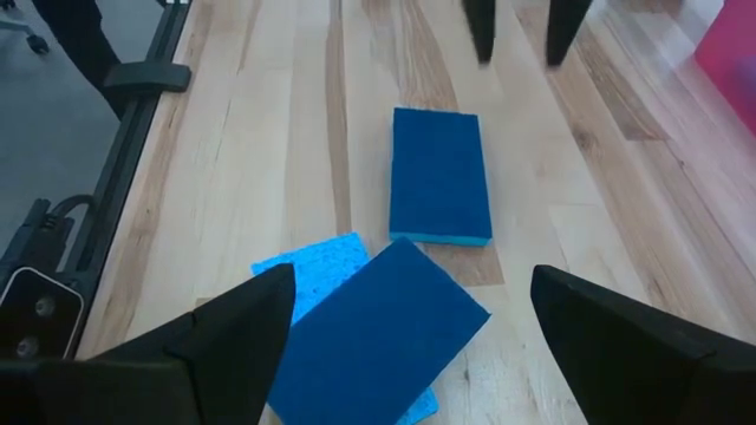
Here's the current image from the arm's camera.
To line up with the light blue sponge near (310, 270), the gripper must shift left.
The remaining forward travel before the fingers are even with the light blue sponge near (310, 270) is 98 millimeters.
